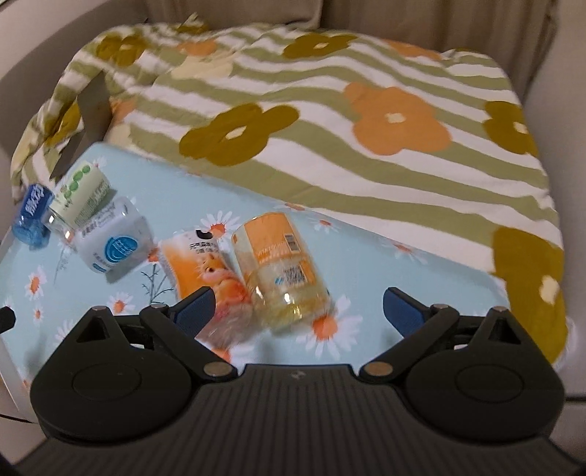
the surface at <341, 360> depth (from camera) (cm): 20.3
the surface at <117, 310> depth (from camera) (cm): 23.1
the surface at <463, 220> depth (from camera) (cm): 37.1
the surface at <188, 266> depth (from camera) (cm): 19.5
